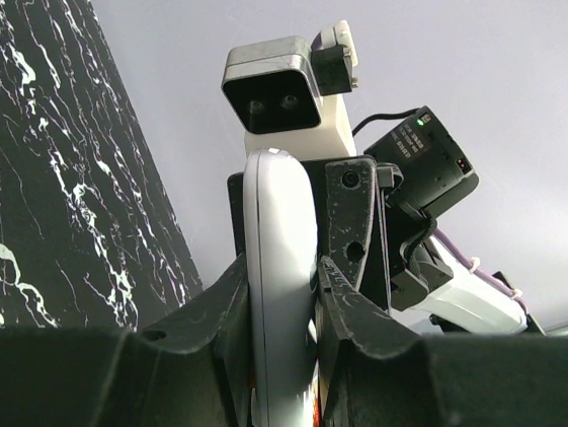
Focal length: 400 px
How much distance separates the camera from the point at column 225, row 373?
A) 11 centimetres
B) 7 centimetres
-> B
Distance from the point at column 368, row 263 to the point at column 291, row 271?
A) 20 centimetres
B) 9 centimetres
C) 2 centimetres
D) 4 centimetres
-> B
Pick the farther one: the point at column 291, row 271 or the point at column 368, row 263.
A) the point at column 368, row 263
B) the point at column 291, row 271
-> A
